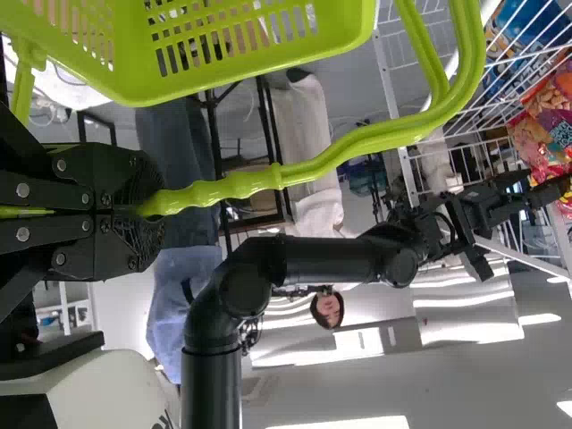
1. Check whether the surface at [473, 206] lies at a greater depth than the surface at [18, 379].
yes
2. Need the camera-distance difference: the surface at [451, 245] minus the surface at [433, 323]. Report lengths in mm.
-3098 millimeters
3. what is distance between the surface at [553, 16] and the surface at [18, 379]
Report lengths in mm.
704 millimeters
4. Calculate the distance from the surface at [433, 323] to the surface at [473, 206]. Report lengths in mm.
3585 millimeters
